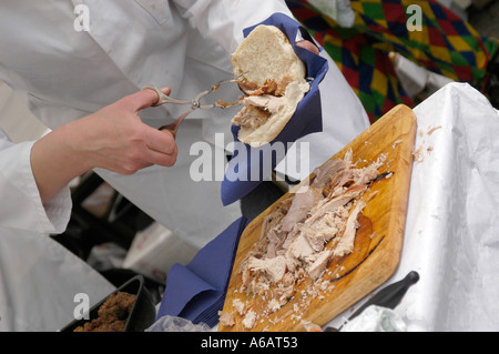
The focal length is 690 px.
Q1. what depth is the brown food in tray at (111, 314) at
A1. 101.2 cm

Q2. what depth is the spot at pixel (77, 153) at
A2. 90.0 cm

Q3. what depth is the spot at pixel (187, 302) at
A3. 93.2 cm

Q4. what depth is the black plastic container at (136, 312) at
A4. 98.7 cm

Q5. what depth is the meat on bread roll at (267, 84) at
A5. 88.4 cm

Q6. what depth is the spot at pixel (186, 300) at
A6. 92.8 cm

